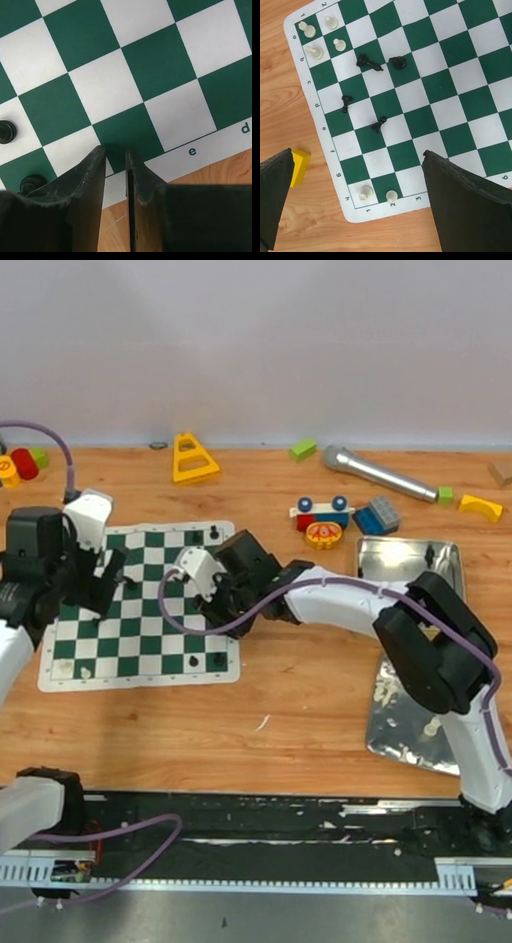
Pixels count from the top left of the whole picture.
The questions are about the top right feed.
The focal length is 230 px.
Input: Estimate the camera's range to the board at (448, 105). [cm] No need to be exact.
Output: Maybe 31 cm.
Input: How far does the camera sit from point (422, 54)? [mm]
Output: I'd say 309 mm.
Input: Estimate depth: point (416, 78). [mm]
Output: About 311 mm.
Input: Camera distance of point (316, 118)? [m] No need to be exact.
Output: Depth: 0.33 m.
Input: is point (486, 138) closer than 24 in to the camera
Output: Yes.
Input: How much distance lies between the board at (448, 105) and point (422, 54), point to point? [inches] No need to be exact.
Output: It's about 3 in.
